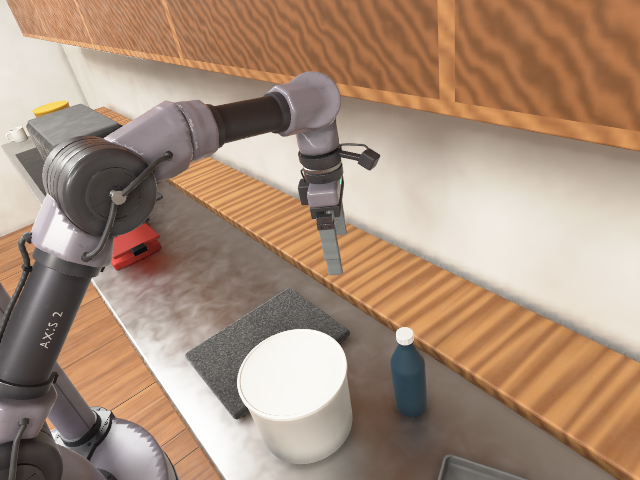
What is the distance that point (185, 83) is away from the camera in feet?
7.370

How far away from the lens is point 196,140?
53.6cm

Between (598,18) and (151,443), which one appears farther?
(151,443)

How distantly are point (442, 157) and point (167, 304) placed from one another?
0.937 meters

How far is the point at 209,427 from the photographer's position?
104.1cm

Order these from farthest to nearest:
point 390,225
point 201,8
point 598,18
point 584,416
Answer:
1. point 390,225
2. point 201,8
3. point 584,416
4. point 598,18

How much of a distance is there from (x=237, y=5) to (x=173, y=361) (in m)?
0.891

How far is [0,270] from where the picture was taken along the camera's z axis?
12.107ft

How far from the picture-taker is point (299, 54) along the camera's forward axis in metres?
0.869

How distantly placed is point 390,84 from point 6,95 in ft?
14.117

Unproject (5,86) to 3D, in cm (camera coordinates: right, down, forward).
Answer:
(-264.4, -129.1, 384.7)

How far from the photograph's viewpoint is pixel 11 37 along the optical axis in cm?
376.0

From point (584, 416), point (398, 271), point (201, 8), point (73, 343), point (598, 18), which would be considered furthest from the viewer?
point (73, 343)

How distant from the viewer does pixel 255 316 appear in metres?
1.294

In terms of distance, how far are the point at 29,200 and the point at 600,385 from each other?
185.20 inches

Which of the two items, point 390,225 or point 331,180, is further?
point 390,225

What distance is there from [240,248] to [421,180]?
0.708m

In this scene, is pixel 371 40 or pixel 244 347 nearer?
pixel 371 40

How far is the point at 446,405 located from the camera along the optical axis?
3.238 ft

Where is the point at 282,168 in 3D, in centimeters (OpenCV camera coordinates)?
(-15.3, -29.3, 187.2)

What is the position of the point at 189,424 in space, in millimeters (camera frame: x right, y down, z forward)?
(-302, 427, 1058)

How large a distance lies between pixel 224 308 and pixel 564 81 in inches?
43.41

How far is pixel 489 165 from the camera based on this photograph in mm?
1067
